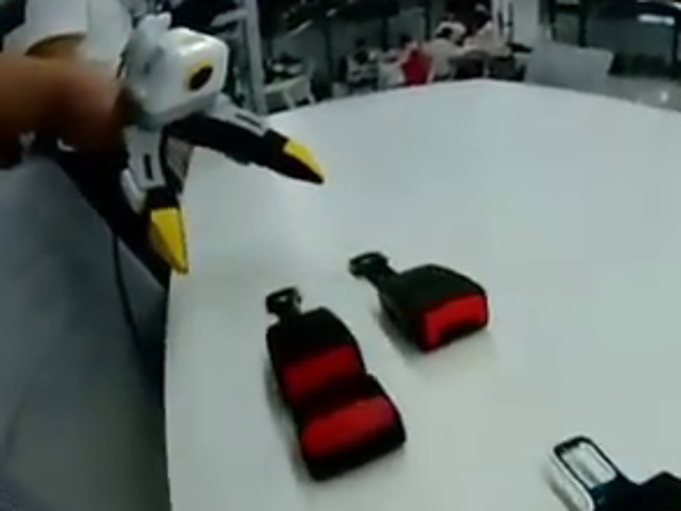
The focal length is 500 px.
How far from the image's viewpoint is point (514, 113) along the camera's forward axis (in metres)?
1.086

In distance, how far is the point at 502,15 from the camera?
532.9cm

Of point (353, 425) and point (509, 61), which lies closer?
point (353, 425)

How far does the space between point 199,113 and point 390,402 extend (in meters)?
0.316

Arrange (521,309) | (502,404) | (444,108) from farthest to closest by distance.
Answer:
(444,108)
(521,309)
(502,404)

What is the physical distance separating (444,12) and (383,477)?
611.3 centimetres

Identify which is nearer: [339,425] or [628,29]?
[339,425]

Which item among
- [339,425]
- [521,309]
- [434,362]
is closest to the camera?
[339,425]

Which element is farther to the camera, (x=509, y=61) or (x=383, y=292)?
(x=509, y=61)

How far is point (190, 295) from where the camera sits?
0.469 metres

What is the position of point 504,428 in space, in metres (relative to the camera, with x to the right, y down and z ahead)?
(0.083, 0.088, 0.232)

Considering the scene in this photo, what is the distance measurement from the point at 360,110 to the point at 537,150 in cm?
76.3

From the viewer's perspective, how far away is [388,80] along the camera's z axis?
5340mm

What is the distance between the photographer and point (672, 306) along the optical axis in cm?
29.8

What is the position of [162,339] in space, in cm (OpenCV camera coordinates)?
(-17.5, 6.8, 45.4)

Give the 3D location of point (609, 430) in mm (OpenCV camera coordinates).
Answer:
(135, 86, 212)

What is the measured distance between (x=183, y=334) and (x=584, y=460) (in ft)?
1.062

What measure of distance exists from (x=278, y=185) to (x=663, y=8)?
19.139 ft

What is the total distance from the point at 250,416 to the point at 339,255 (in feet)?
0.700

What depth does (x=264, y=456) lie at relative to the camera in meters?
0.255

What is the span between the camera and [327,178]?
0.751m

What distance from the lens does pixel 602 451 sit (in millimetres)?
195

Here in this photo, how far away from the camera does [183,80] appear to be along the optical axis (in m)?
0.368
